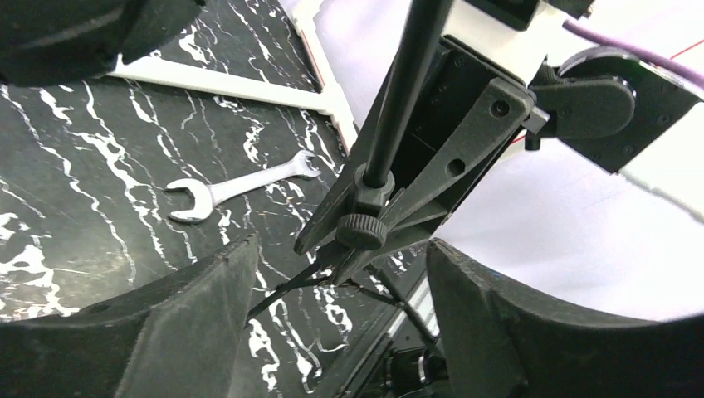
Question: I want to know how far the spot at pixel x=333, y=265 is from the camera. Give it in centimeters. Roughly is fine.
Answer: About 18 cm.

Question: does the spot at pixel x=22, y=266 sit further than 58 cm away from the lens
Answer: No.

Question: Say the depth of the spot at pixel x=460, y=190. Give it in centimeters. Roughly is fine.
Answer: About 20 cm.

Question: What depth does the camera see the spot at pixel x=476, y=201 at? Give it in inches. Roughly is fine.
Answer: About 24 in.

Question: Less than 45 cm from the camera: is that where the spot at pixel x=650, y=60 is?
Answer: Yes.

